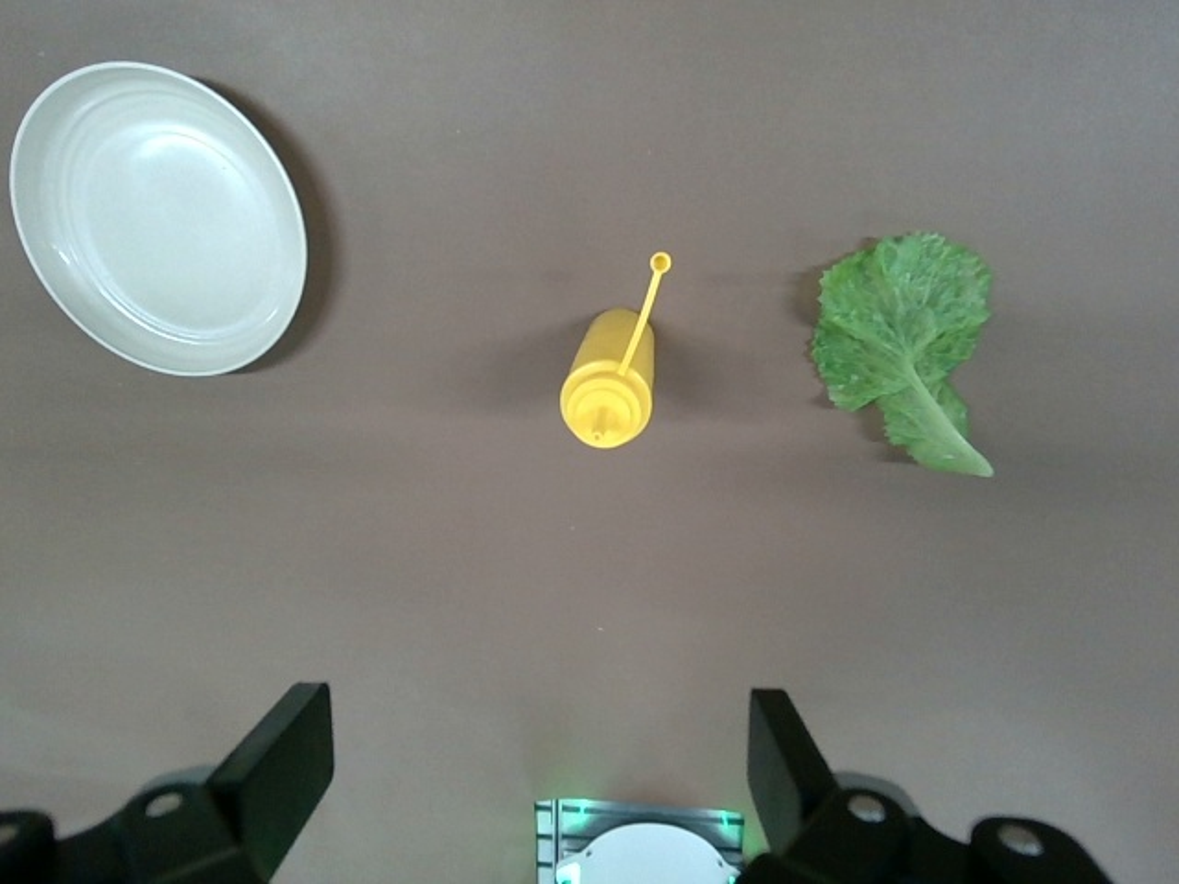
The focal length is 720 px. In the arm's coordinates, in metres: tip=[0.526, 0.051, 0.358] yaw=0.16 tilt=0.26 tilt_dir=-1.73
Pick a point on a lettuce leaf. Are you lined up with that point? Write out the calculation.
Lettuce leaf: at (903, 341)
Spot straight below the gripper: (602, 420)
Offset right in the picture ≈ 0.186 m
Offset up in the picture ≈ 0.014 m
Picture right, in the arm's axes = (cos(yaw), sin(yaw)) = (cos(0.16), sin(0.16)) = (0.987, 0.159)
Picture up, in the arm's axes = (-sin(yaw), cos(yaw)) = (-0.159, 0.987)
Move = offset right · picture right + offset up · picture up = 0.186 · (0.987, 0.159) + 0.014 · (-0.159, 0.987) = (0.181, 0.043) m
Target = tip + move = (0.526, 0.051) + (0.181, 0.043) = (0.707, 0.094) m
Length of the move = √(0.181² + 0.043²) = 0.186 m
Lined up (within 0.02 m)? 0.186 ≥ 0.02, so no
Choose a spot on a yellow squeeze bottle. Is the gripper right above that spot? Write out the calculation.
Yellow squeeze bottle: at (608, 378)
Spot straight below the gripper: (602, 420)
Offset right in the picture ≈ 0.002 m
Offset up in the picture ≈ 0.020 m
Picture right, in the arm's axes = (cos(yaw), sin(yaw)) = (cos(0.16), sin(0.16)) = (0.987, 0.159)
Picture up, in the arm's axes = (-sin(yaw), cos(yaw)) = (-0.159, 0.987)
Move = offset right · picture right + offset up · picture up = 0.002 · (0.987, 0.159) + 0.020 · (-0.159, 0.987) = (-0.001, 0.020) m
Target = tip + move = (0.526, 0.051) + (-0.001, 0.020) = (0.525, 0.071) m
Length of the move = √((-0.001)² + 0.020²) = 0.02002 m
Lined up (within 0.02 m)? 0.02002 ≥ 0.02, so no
